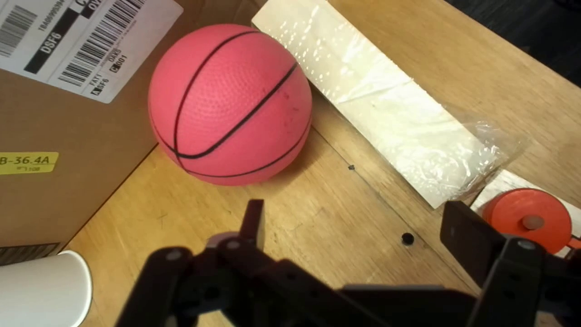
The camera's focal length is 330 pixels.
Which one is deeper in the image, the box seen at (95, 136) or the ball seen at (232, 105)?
the box
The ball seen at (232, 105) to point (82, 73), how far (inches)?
approx. 5.4in
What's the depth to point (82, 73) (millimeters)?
approx. 247mm
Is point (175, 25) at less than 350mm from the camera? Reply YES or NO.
YES
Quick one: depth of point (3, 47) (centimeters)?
approx. 20.4cm
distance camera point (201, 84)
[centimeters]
approx. 19.0cm
